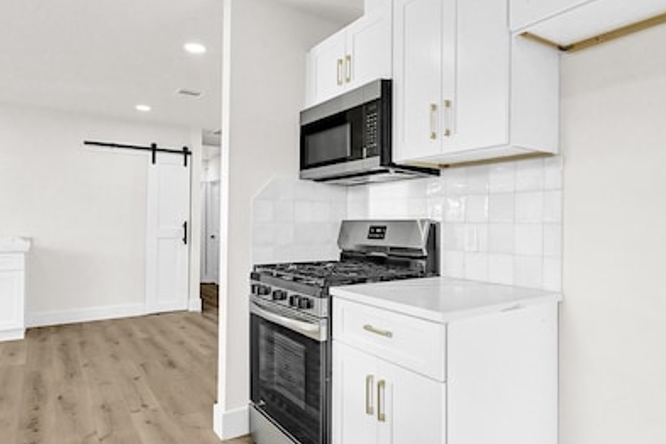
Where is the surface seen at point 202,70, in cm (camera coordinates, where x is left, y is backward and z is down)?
(109, -422, -129)

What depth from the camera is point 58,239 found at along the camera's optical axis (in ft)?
19.0

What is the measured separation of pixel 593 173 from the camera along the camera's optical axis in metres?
1.74

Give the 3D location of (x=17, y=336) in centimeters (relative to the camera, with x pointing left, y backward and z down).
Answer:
(310, -508, 113)

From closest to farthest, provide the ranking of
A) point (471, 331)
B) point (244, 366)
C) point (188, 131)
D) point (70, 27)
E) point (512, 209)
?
point (471, 331)
point (512, 209)
point (244, 366)
point (70, 27)
point (188, 131)

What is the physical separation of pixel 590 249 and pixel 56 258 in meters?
5.73

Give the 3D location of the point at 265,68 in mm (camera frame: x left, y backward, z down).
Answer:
(381, -2848, -885)

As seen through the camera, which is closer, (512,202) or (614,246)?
(614,246)

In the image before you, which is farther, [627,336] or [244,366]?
[244,366]

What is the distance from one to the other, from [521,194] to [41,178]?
547 centimetres

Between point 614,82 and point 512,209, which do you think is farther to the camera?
point 512,209

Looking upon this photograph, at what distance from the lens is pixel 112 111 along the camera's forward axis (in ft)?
18.7

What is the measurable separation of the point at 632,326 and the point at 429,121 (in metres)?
1.08

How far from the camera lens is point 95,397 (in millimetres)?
3429

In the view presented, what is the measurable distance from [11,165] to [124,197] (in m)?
1.17

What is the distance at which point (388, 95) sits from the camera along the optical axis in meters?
2.26

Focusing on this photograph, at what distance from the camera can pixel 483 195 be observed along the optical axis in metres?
2.19

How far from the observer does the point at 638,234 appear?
1604 mm

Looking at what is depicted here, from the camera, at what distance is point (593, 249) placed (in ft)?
5.69

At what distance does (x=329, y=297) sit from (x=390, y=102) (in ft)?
3.08

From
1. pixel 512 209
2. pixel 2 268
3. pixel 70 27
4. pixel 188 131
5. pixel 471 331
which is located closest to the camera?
pixel 471 331

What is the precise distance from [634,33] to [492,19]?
0.48m

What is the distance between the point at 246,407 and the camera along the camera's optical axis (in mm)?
2782
